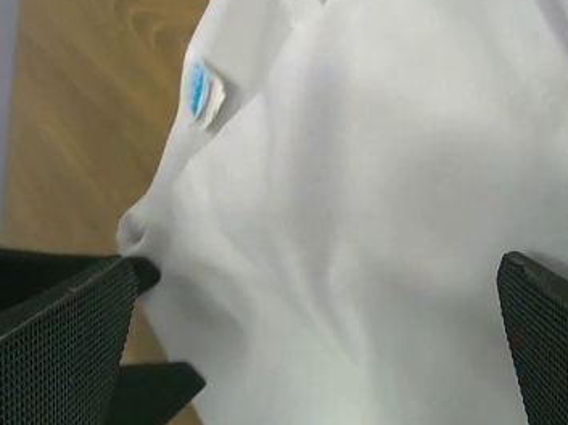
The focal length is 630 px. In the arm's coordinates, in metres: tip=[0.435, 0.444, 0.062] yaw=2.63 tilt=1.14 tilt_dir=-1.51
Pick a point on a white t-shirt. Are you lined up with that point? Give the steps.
White t-shirt: at (543, 28)
Where the gripper would land if it went straight down: (422, 255)
Gap right in the image ≈ 0.039 m
Gap up in the image ≈ 0.054 m
Image right, in the arm's axes = (cos(yaw), sin(yaw)) = (cos(2.63), sin(2.63)) = (-0.872, 0.490)
Image up, in the arm's axes = (-sin(yaw), cos(yaw)) = (-0.490, -0.872)
Move = gap right × image right + gap up × image up = 0.039 × (-0.872, 0.490) + 0.054 × (-0.490, -0.872) = (-0.060, -0.028) m
New position = tip + move = (0.435, 0.444) + (-0.060, -0.028) = (0.375, 0.416) m
Distance to move = √((-0.060)² + (-0.028)²) = 0.066 m
Lined up (within 0.02 m)? 0.066 ≥ 0.02, so no
